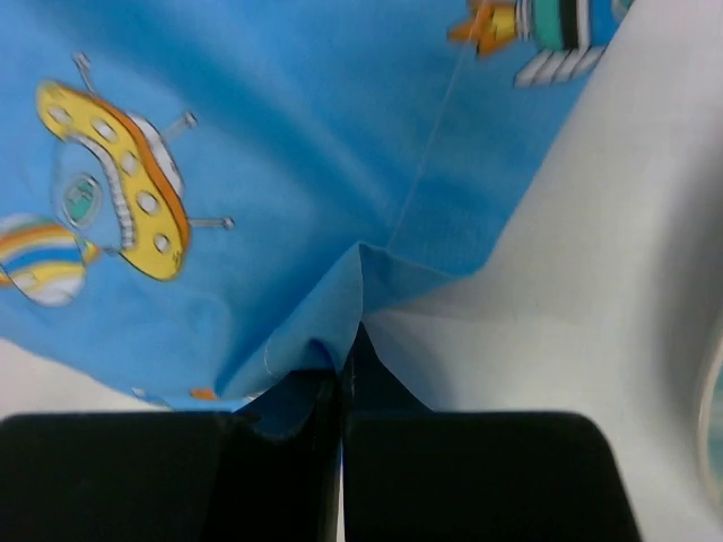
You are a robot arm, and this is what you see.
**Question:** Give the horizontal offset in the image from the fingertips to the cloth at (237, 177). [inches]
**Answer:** left 1.3

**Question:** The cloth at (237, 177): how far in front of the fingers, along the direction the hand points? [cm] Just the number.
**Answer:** 2.8

